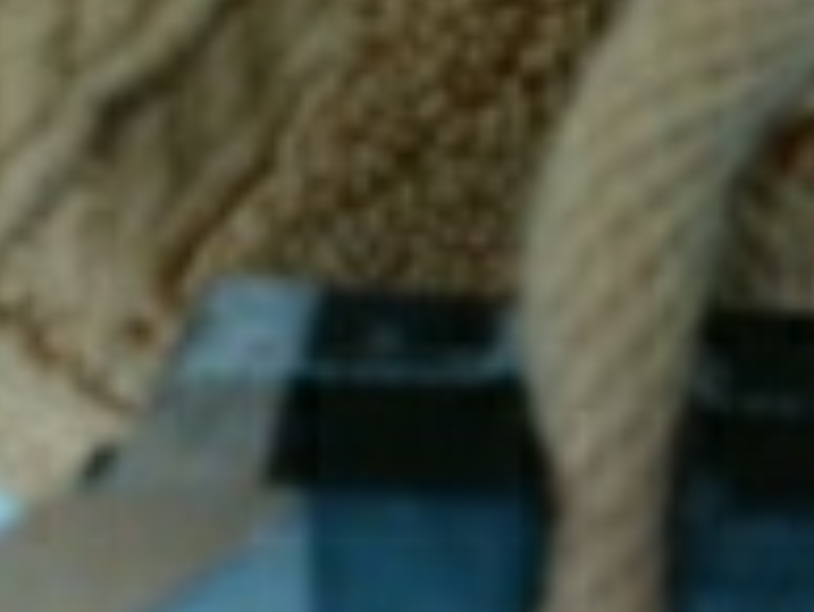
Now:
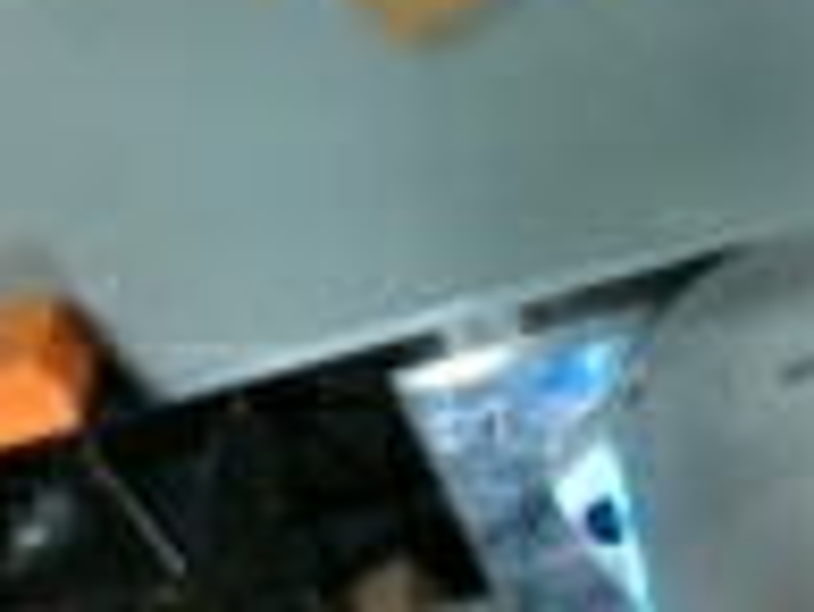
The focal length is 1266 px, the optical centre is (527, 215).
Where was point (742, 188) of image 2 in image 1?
out of view
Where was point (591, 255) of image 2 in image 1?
out of view
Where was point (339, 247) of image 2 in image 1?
out of view
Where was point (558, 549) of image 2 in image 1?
out of view
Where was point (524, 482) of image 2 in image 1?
out of view
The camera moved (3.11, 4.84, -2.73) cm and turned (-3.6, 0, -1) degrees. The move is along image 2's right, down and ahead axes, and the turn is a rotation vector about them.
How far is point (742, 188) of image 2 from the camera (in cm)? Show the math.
Same point in image 1: out of view, so can't triangulate
Estimated depth ≈ 19.4 cm
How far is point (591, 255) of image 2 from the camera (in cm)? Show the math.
Same point in image 1: out of view, so can't triangulate
Estimated depth ≈ 20.0 cm
